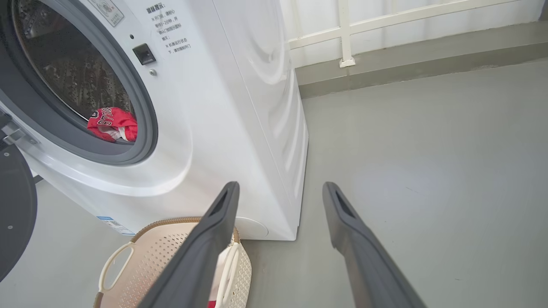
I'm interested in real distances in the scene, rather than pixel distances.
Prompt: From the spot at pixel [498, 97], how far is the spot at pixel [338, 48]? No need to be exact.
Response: 64 cm

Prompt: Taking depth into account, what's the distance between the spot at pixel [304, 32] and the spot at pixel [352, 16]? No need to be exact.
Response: 22 cm

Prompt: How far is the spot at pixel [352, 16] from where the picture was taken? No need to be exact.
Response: 90 cm

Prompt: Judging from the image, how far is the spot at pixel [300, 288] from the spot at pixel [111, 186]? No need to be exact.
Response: 47 cm

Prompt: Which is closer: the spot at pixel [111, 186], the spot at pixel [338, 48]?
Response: The spot at pixel [111, 186]

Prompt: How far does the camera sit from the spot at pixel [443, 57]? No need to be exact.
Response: 80 cm

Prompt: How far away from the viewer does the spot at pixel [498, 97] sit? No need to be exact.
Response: 64 cm

